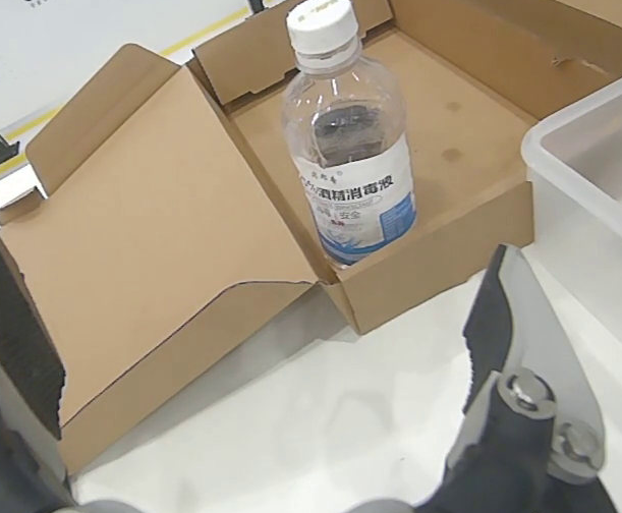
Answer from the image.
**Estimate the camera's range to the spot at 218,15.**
About 2336 millimeters.

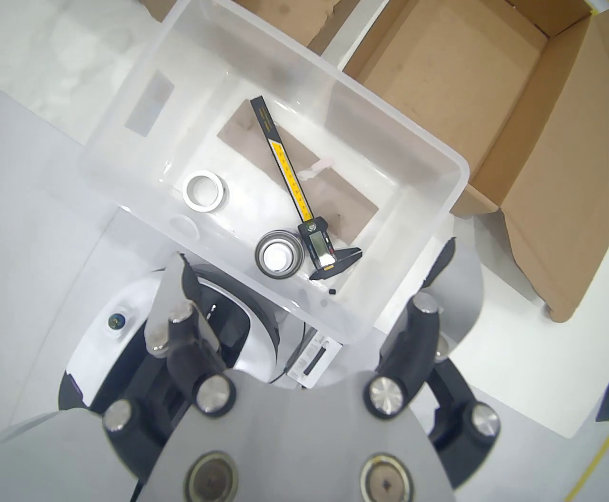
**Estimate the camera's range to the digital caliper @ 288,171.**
About 274 millimeters.

